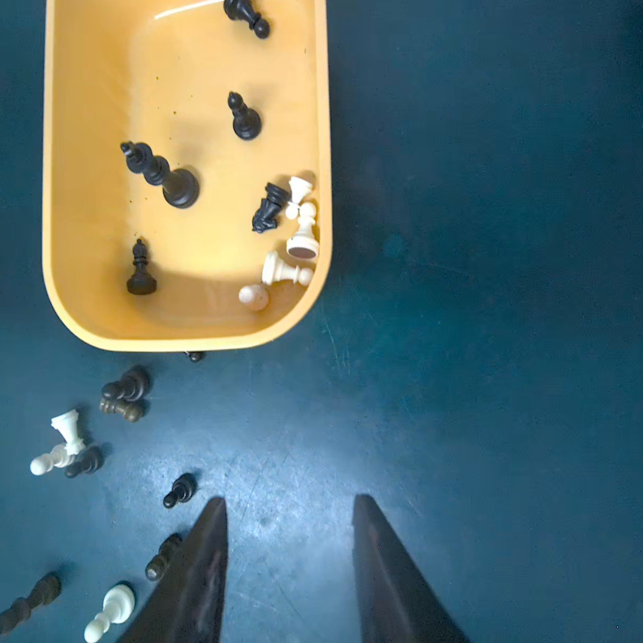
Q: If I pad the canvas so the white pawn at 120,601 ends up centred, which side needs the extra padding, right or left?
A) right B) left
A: B
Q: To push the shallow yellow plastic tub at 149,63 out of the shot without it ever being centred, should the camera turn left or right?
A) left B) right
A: B
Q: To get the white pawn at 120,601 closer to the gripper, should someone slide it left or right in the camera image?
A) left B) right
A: B
